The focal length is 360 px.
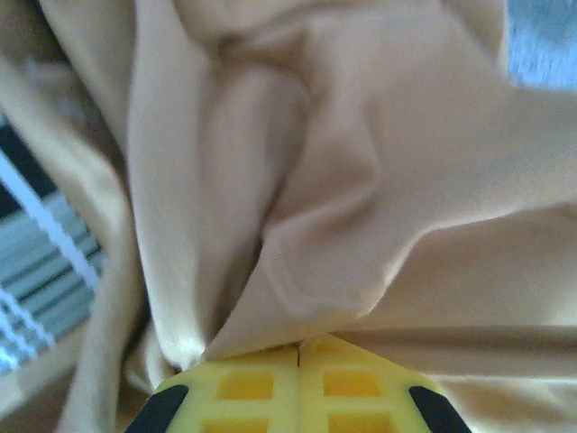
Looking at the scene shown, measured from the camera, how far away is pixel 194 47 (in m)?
0.095

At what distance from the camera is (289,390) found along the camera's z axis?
62 millimetres

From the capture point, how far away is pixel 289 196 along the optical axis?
9.9cm

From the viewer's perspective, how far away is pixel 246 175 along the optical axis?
0.315ft

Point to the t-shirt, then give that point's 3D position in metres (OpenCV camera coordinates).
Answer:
[361, 180], at (0.019, -0.010, 0.096)

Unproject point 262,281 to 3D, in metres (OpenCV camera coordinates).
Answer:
(-0.007, 0.015, 0.082)

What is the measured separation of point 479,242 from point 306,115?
6.3 cm

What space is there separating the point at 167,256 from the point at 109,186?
2.2 cm

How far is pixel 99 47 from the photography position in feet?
0.292

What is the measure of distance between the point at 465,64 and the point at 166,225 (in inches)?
4.15

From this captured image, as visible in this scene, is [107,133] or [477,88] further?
[477,88]

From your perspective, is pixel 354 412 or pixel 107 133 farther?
pixel 107 133

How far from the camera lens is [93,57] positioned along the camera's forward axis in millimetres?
88

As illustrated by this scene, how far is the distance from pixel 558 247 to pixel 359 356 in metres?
0.072

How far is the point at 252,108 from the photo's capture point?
3.97 inches

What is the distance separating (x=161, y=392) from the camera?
0.061 metres

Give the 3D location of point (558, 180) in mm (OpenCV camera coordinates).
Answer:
(74, -10, 98)
